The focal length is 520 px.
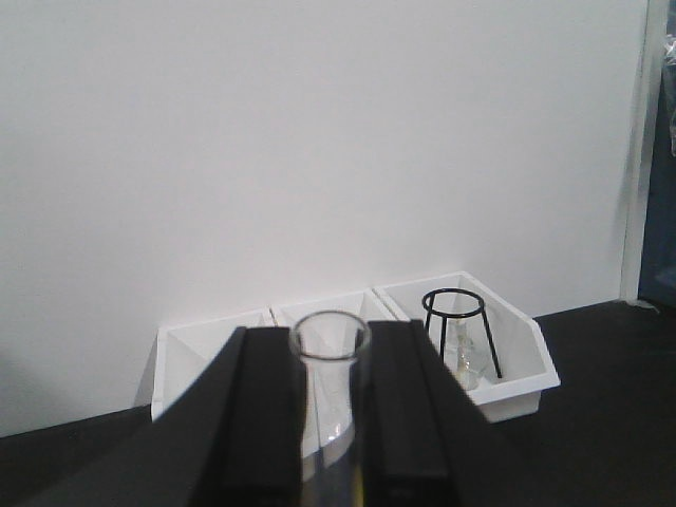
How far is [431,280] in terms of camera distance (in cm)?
83.3

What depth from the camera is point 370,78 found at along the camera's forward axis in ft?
2.332

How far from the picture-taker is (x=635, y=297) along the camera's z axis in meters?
0.939

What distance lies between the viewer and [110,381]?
744 mm

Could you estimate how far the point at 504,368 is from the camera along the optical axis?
73.4 centimetres

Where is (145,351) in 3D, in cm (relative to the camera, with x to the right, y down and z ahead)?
(-25.6, 17.0, 74.5)

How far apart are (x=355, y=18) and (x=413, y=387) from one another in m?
0.663

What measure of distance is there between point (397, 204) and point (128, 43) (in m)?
0.419

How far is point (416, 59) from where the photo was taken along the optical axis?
720mm

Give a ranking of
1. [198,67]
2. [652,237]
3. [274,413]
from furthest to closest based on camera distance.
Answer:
1. [652,237]
2. [198,67]
3. [274,413]

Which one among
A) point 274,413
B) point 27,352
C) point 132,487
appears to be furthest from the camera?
point 27,352

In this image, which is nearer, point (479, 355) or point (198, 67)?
point (198, 67)

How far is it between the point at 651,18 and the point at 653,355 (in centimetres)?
50.7

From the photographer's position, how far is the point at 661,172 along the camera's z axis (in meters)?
0.862

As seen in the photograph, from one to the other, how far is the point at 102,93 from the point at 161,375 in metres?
0.346

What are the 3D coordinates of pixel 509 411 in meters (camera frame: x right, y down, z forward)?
(0.234, 0.229, 0.667)

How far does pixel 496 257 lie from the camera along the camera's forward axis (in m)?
0.860

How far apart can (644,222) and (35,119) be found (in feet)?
3.082

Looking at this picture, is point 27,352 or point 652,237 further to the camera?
point 652,237

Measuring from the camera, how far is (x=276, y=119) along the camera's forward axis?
69.4 cm

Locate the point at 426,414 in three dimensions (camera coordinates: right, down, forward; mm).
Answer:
(16, 30, 84)

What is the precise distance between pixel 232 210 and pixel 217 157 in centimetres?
7.6

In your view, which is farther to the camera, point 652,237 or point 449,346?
point 652,237
